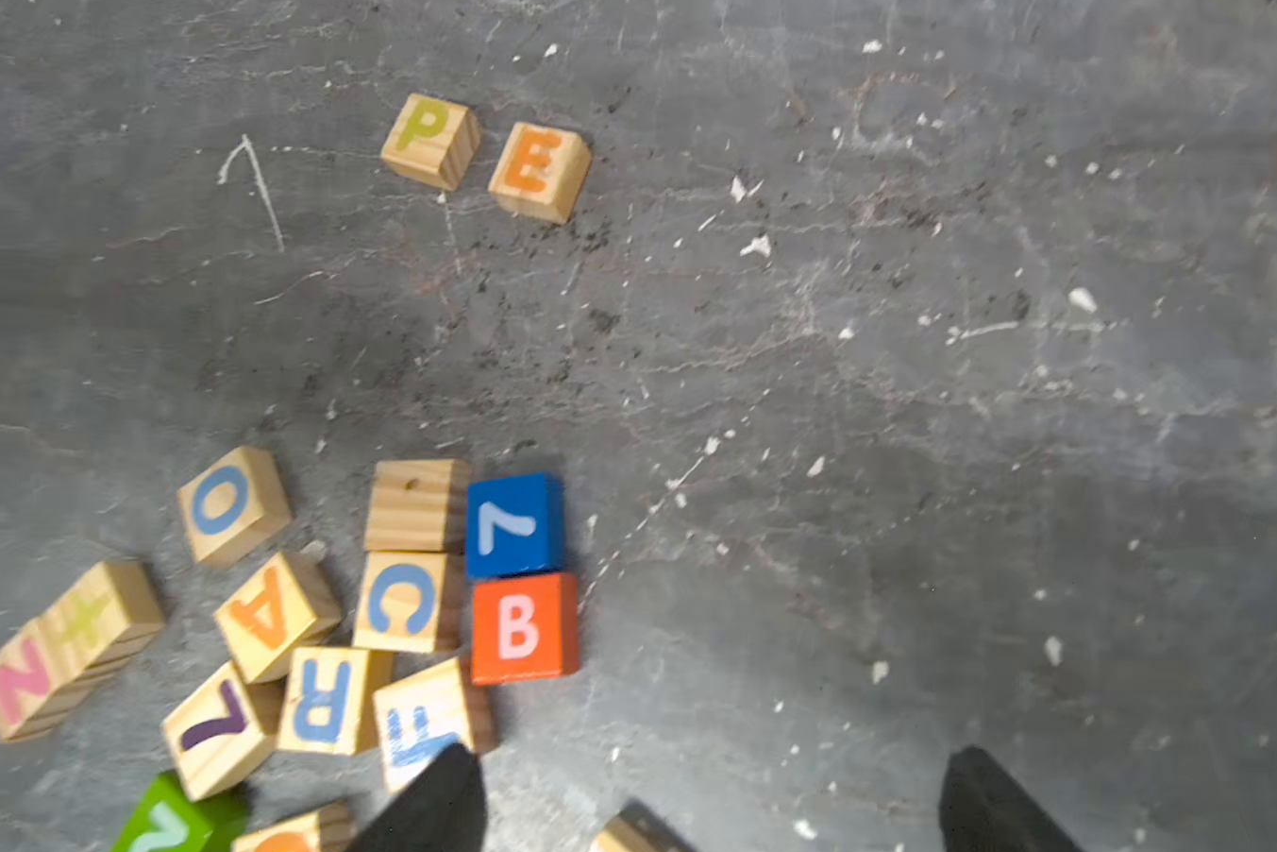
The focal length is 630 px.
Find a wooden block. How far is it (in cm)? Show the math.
Pixel: (538, 180)
Opposite edges: (524, 213), (558, 129)
Apparent size = sqrt((558 - 524)**2 + (213 - 129)**2) = 91 px
Actual size ~ 3.4 cm
Distance = focal length * actual size / apparent size = 630 * 3.4 / 91 = 23.5 cm
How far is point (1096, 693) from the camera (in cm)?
18.1
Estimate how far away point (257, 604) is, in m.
0.221
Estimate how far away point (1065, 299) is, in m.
0.211
